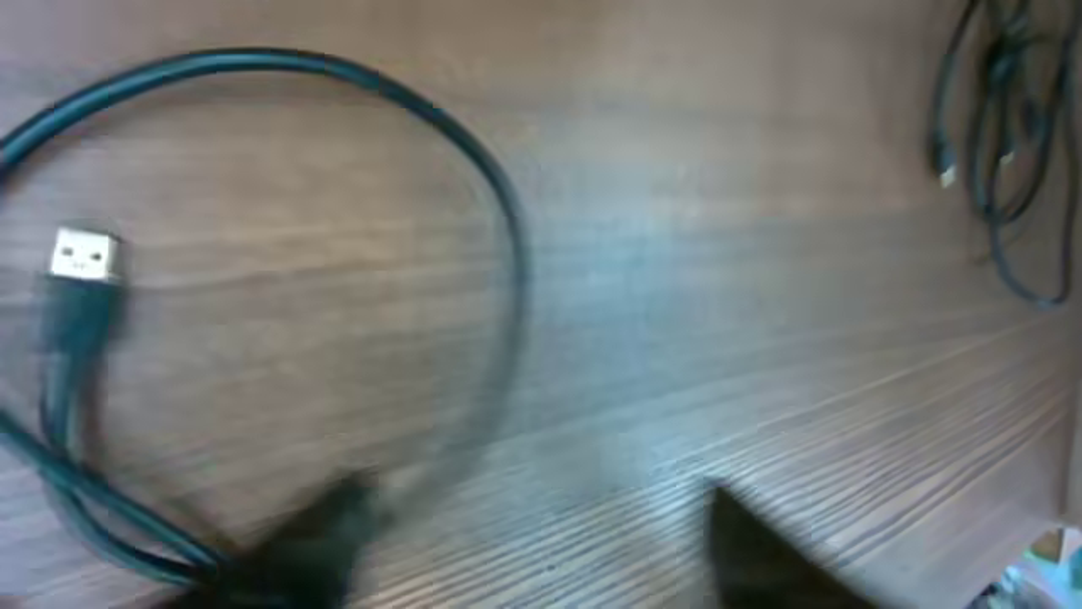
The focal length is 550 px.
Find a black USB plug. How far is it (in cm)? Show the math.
Position in the image: (85, 264)
Edges: (72, 356), (93, 232)
Size in the image = sqrt((93 - 72)^2 + (356 - 232)^2) = 126 px
Physical size: about 3.5 cm
Distance from the camera = focal length * physical size / size in the image = 550 * 3.5 / 126 = 15.3 cm
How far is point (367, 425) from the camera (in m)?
0.198
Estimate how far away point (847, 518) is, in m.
0.391
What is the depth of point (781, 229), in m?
0.307
